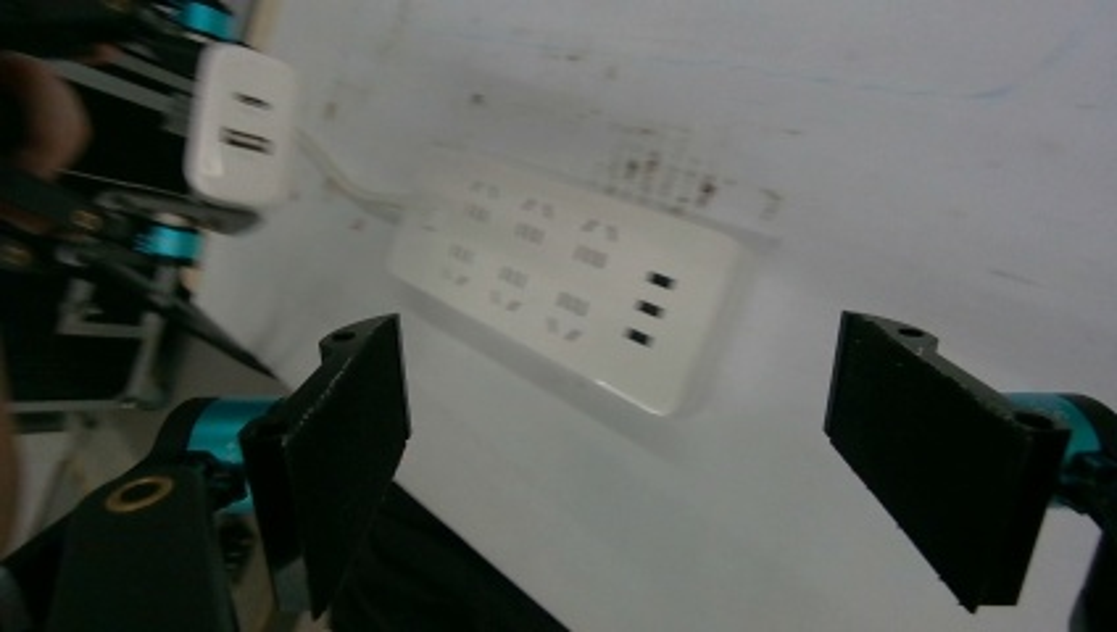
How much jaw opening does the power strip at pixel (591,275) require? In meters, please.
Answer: roughly 0.084 m
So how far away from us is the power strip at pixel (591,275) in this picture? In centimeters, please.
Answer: roughly 28.5 cm
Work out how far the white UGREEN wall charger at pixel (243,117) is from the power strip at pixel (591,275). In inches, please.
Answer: roughly 6.3 in
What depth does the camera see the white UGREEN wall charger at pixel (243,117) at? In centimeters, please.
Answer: roughly 19.0 cm
